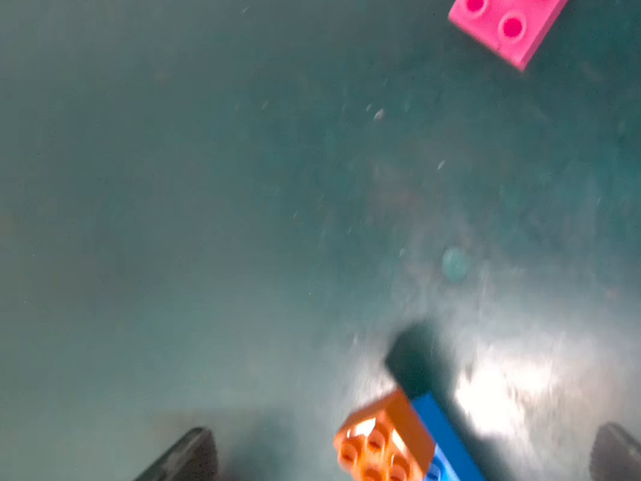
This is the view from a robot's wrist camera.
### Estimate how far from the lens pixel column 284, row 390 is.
9.9 inches

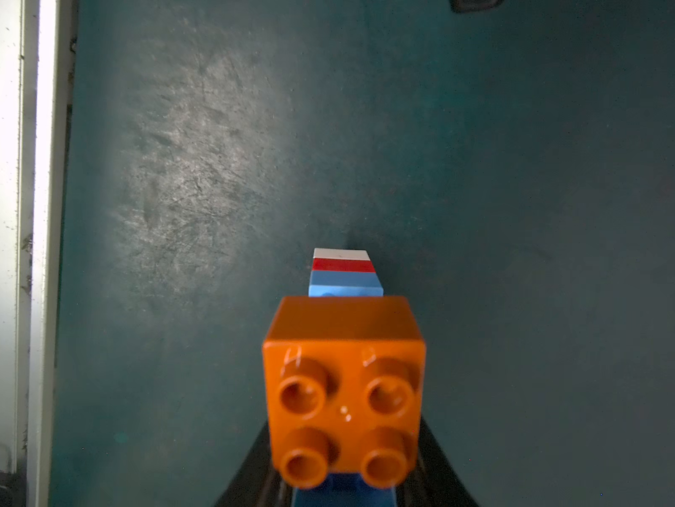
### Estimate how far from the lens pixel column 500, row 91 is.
7.9 inches

